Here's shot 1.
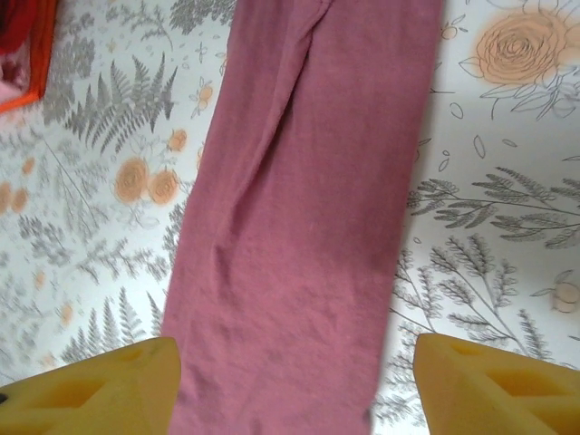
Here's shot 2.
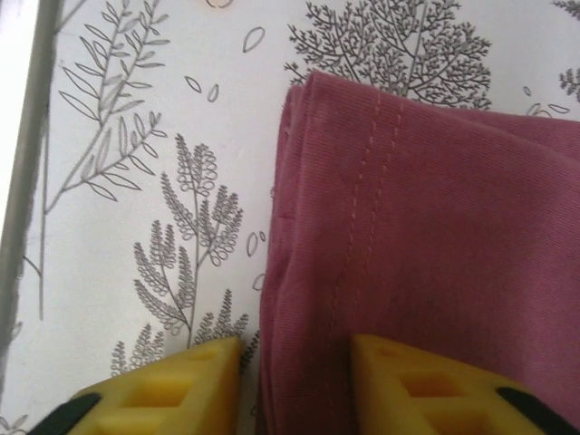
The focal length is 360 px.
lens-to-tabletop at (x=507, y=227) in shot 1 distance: 171 millimetres.
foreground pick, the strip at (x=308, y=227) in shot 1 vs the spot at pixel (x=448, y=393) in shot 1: The spot at pixel (x=448, y=393) in shot 1.
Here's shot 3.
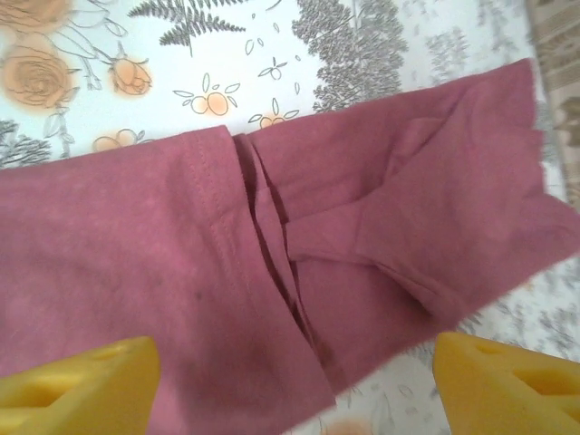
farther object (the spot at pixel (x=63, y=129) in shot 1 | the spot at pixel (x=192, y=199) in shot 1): The spot at pixel (x=63, y=129) in shot 1.
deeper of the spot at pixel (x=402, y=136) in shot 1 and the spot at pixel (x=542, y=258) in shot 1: The spot at pixel (x=402, y=136) in shot 1.
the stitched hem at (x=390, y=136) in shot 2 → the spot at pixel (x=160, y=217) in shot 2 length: 64 millimetres.
